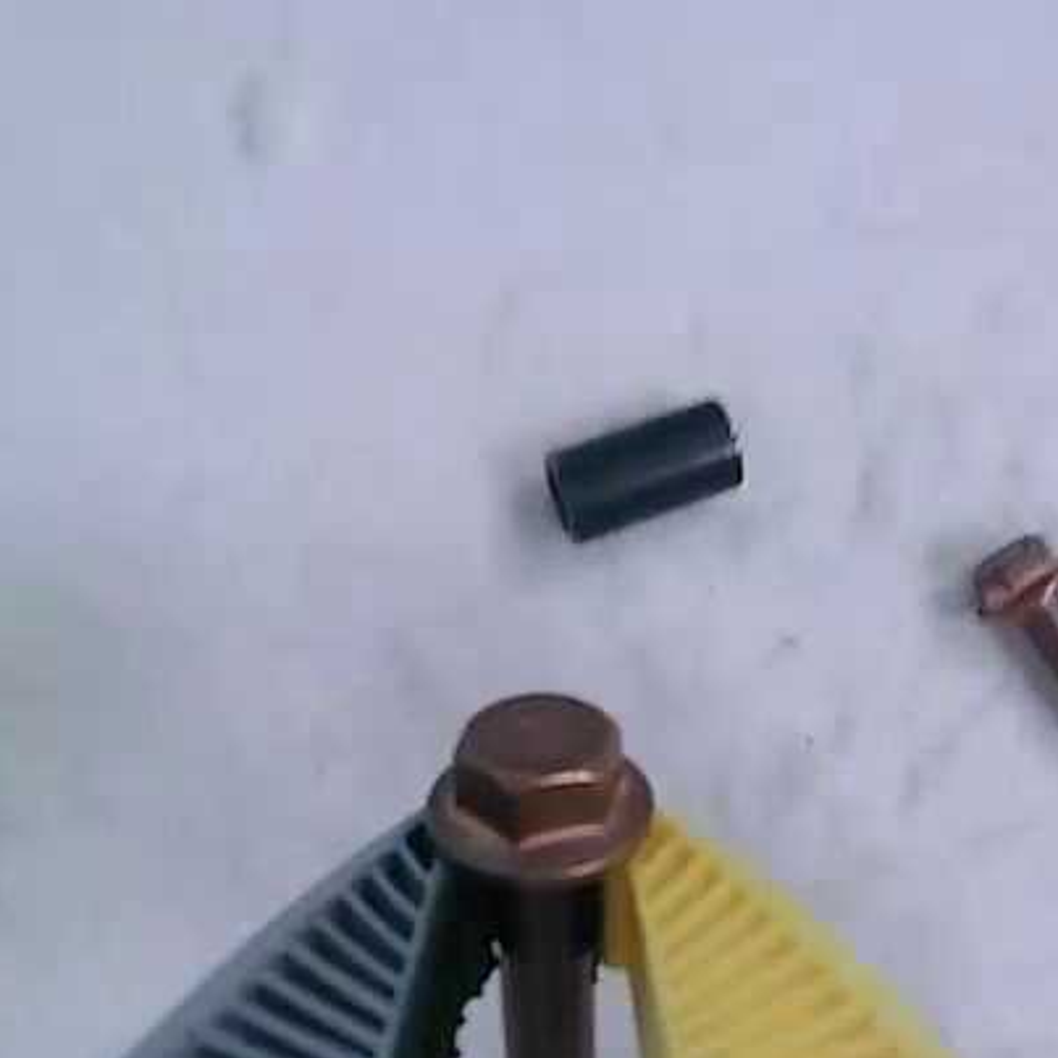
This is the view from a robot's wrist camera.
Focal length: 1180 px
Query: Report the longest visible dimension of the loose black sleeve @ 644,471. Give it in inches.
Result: ~1.4 in
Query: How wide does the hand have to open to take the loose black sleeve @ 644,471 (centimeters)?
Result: ~1.7 cm
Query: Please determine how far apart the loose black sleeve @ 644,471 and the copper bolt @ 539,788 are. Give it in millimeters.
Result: ~117 mm
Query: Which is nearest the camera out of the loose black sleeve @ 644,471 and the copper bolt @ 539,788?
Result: The copper bolt
